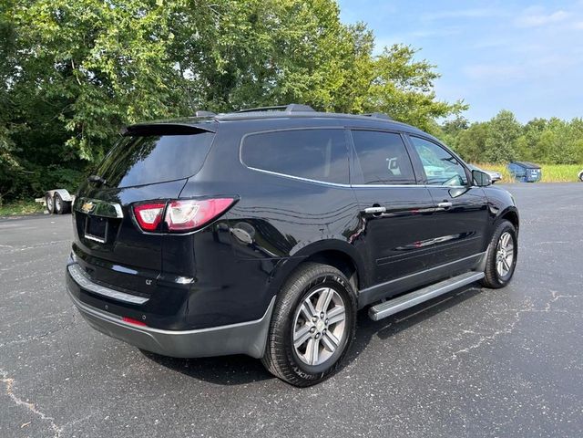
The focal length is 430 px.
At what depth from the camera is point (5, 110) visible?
14094 millimetres

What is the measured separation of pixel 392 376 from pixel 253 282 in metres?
1.28

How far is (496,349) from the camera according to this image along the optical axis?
3457 millimetres

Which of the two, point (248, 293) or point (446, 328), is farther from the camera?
point (446, 328)

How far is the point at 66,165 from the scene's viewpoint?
17.1 metres

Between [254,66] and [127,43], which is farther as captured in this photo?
[254,66]

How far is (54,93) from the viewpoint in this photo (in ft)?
44.5

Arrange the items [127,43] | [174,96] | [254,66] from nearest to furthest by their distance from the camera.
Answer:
[127,43] → [174,96] → [254,66]

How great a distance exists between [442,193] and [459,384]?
1785 millimetres

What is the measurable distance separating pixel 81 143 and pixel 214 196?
1319 centimetres

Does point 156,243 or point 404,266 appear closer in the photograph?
point 156,243

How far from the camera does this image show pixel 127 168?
292 cm

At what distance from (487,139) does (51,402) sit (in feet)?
262

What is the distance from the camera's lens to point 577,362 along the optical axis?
3.21 metres

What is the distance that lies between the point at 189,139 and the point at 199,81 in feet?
67.7

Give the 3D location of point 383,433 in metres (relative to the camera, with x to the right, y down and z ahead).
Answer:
(0.52, 1.20, 2.40)

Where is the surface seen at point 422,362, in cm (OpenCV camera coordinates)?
(99, 108, 322)

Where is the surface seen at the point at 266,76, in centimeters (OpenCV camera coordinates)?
(-135, -768, 2303)

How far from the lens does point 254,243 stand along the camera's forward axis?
254 cm

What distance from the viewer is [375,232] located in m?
3.29

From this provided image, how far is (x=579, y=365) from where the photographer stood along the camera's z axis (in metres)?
3.17

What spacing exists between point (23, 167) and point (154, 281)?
15.8m

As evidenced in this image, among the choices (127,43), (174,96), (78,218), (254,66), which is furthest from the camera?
(254,66)
